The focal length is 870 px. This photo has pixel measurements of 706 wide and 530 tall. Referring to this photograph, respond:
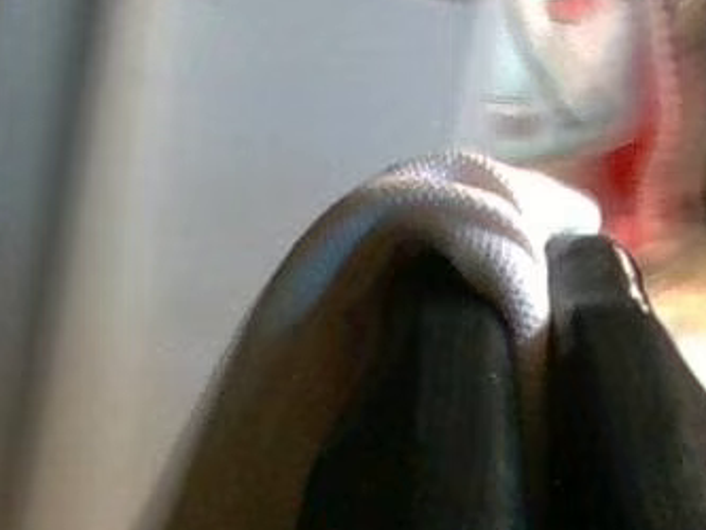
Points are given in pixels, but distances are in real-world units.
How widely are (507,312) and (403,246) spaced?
0.46 inches

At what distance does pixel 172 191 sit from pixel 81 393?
87 mm

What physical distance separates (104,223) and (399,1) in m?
0.159

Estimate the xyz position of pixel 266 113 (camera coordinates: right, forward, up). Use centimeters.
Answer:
(-3.6, 36.2, 6.4)

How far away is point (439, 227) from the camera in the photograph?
0.250 feet

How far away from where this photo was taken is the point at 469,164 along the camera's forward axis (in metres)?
0.087

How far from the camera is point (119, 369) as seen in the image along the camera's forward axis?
36.1 centimetres

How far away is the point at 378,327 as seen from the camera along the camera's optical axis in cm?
7.9

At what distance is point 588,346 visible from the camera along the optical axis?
6.9cm

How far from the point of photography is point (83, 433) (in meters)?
0.362

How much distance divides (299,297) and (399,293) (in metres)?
0.014

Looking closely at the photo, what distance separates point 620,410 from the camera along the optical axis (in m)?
0.064

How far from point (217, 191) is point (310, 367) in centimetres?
28.3

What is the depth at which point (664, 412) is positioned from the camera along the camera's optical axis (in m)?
0.064

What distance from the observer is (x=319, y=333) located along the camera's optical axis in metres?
0.084

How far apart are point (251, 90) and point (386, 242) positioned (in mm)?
294

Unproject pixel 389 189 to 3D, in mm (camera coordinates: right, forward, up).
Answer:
(4, 83, 7)

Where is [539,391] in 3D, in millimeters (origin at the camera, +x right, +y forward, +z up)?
(16, 72, -11)
